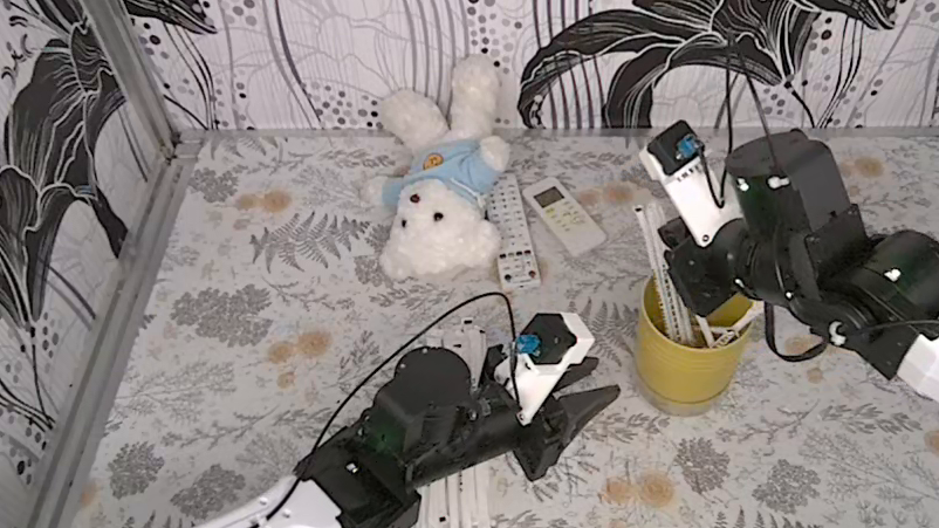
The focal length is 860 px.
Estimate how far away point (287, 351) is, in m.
1.019
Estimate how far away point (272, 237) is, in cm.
112.7
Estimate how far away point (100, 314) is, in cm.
110.7
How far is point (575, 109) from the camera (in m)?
1.254
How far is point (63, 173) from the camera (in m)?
1.026
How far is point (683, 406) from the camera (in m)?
0.950
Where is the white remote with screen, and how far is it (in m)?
(557, 210), 1.134 m
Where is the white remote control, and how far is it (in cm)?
(513, 254), 108.0 cm
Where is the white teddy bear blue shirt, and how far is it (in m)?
(443, 224), 1.022 m
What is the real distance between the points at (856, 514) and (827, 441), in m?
0.081
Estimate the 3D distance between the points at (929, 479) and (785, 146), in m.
0.530
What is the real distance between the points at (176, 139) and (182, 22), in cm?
20.8
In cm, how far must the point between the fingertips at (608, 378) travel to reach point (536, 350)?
13.8
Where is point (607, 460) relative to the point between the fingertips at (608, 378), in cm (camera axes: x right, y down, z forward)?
1.4, 12.1, 16.4
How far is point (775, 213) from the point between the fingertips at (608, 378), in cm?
26.1
